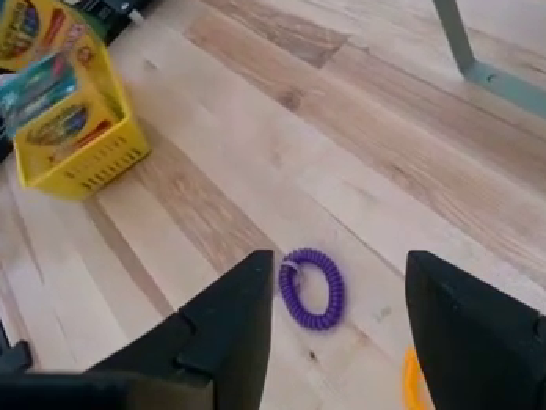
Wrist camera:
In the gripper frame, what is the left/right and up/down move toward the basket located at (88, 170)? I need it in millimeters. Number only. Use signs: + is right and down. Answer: -196, 95
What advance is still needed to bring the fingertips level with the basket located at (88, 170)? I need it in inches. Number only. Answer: 13.3
